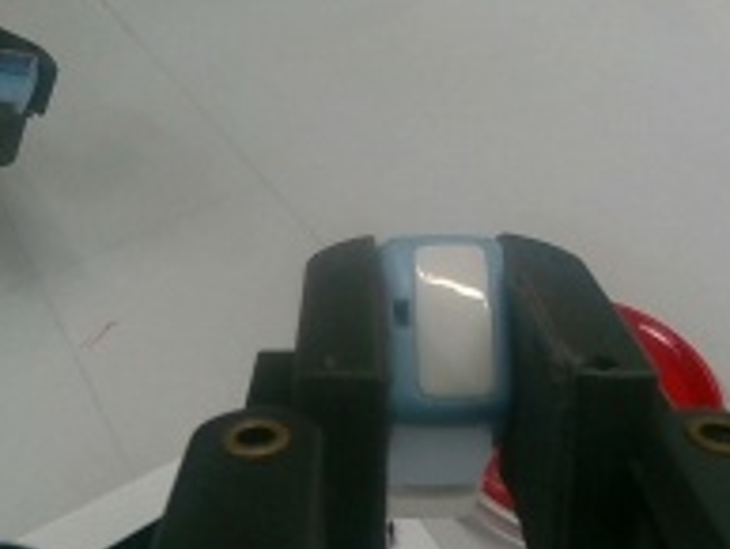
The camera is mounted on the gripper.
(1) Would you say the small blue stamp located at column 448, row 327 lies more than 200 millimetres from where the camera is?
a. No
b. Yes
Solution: a. No
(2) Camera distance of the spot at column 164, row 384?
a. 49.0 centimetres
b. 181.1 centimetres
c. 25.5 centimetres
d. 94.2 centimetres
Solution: c. 25.5 centimetres
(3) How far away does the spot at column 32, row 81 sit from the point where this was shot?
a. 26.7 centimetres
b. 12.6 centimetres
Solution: a. 26.7 centimetres
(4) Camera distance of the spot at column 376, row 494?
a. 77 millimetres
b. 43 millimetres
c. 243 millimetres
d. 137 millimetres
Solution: a. 77 millimetres
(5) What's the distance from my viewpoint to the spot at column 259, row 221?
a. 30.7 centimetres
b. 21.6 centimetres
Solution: a. 30.7 centimetres
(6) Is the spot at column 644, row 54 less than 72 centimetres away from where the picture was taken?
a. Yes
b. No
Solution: a. Yes
